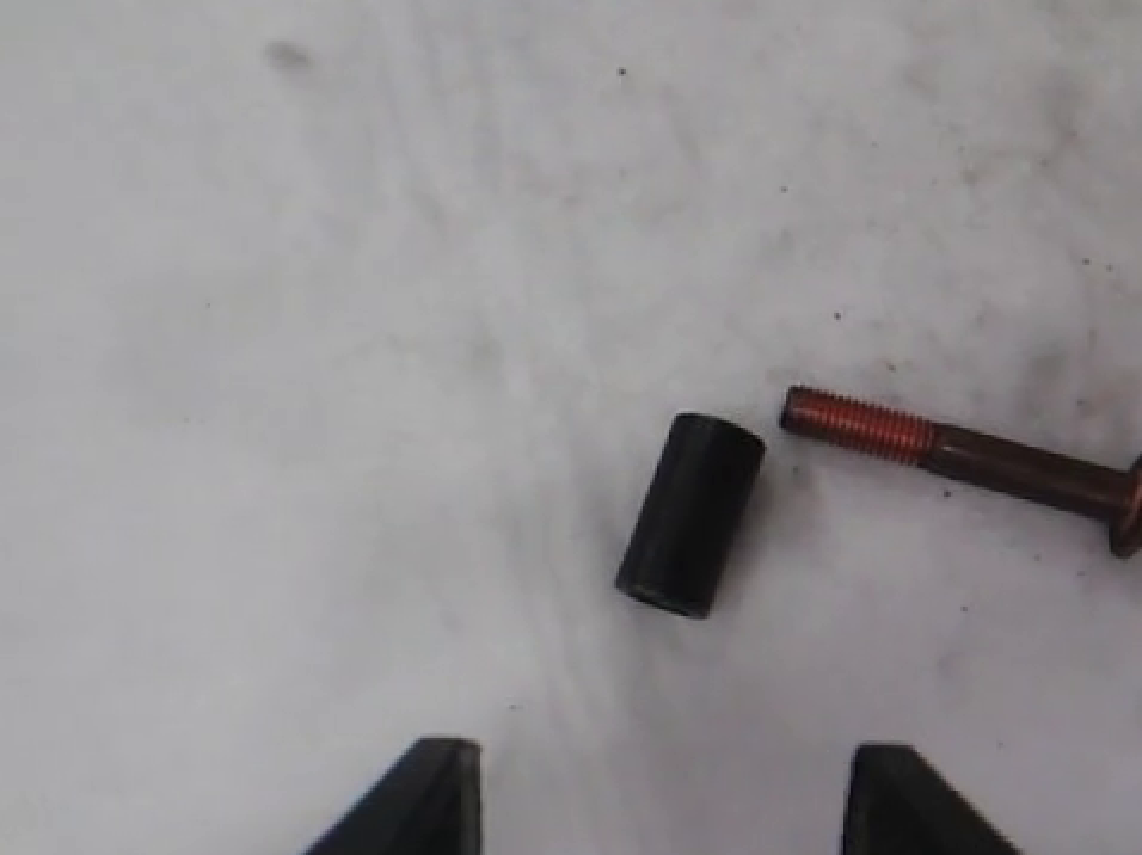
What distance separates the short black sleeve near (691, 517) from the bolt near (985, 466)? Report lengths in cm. 5.4
